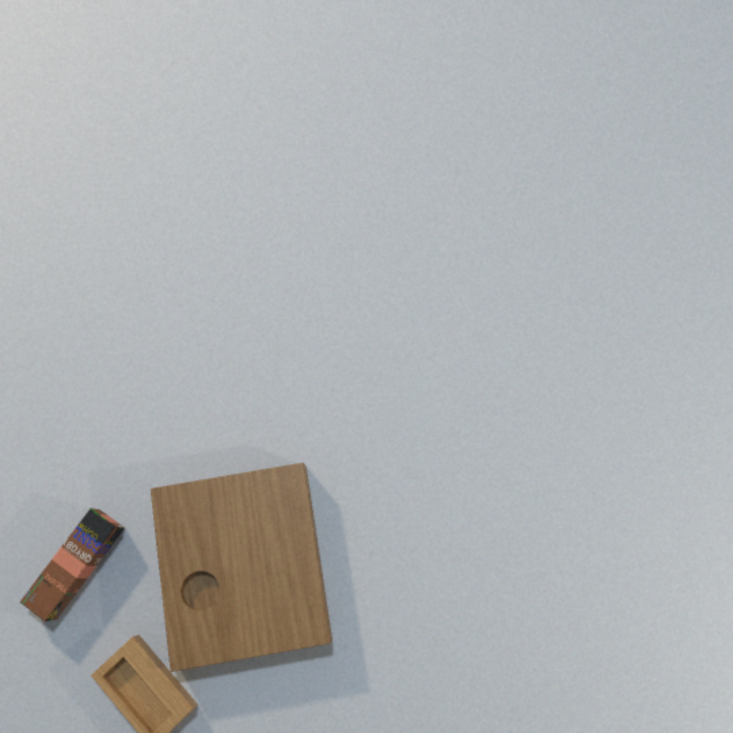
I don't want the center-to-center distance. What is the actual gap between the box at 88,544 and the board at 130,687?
around 5.2 cm
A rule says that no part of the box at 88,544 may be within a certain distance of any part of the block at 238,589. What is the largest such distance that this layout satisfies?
around 2.9 cm
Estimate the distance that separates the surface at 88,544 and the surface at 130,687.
around 11.1 cm
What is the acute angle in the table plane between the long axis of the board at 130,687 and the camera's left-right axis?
around 47°
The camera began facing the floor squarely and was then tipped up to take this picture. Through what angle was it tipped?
around 13°
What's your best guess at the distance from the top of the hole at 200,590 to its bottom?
around 0.9 cm
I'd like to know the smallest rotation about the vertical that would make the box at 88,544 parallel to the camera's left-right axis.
around 55°
